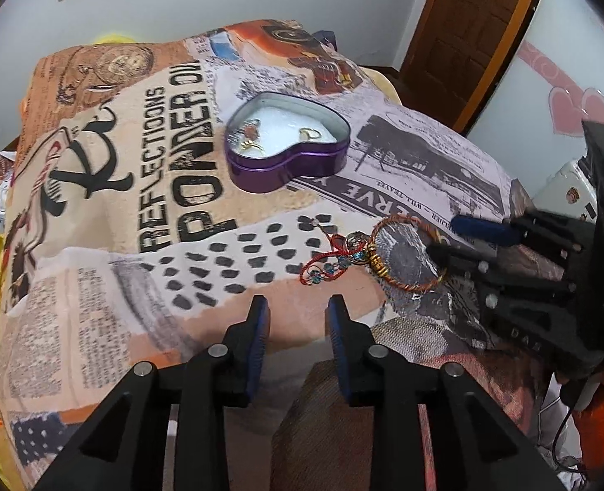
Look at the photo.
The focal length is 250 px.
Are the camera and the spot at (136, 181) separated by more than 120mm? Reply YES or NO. YES
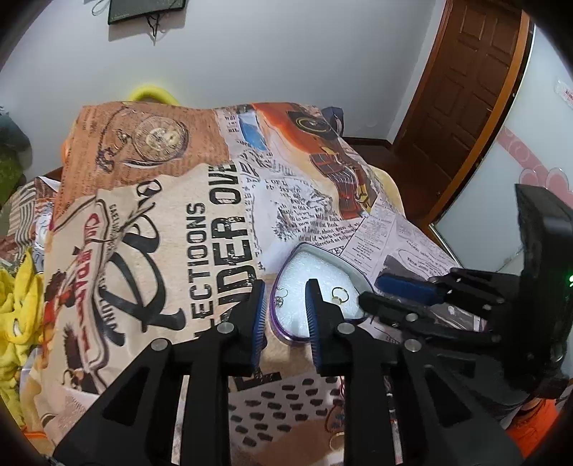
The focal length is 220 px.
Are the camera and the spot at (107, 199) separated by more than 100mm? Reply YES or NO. YES
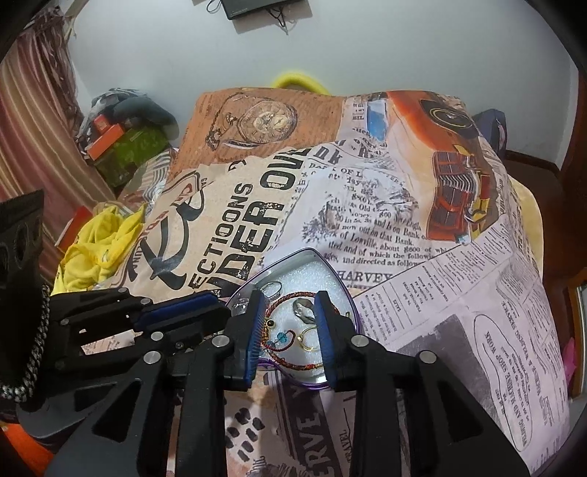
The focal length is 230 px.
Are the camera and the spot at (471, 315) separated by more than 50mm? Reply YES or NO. YES
